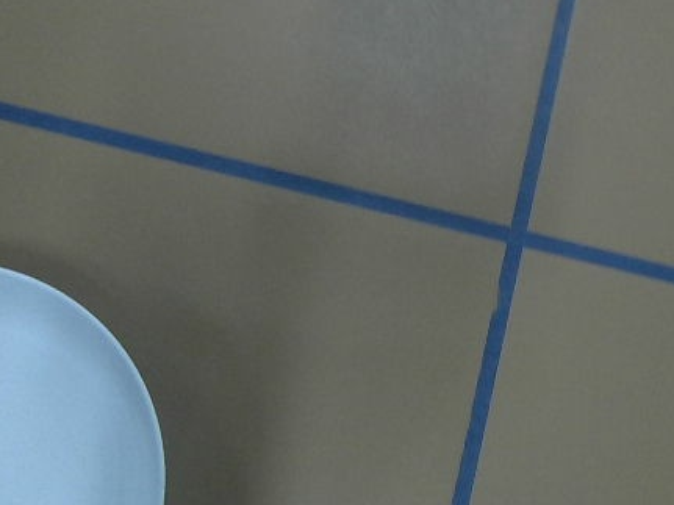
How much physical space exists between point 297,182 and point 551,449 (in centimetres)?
21.4

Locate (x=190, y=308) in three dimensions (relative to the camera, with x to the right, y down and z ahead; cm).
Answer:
(-8.3, 3.2, 41.8)

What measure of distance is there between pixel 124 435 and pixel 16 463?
0.061 metres

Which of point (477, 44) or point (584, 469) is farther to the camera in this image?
point (477, 44)

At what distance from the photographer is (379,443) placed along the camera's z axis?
1.337 feet

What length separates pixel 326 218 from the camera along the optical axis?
42.5cm

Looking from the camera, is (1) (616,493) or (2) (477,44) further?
(2) (477,44)

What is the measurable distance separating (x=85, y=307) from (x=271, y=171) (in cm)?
13.0

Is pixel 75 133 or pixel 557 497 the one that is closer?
pixel 557 497

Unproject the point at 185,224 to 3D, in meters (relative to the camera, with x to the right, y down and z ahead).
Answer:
(-0.087, -0.016, 0.424)

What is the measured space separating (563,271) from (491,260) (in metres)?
0.044

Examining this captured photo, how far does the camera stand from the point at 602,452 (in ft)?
1.334

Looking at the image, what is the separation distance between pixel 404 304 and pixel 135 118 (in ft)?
0.625

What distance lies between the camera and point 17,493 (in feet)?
1.323

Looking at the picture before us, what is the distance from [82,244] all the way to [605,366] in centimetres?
31.0

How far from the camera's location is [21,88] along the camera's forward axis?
43.4cm

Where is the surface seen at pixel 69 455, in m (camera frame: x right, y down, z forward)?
(-0.146, 0.111, 0.405)

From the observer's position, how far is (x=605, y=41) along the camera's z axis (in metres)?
0.440

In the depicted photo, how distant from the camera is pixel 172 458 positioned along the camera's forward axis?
1.339ft

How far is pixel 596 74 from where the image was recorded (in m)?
0.437

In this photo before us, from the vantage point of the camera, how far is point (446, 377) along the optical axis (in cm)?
41.2
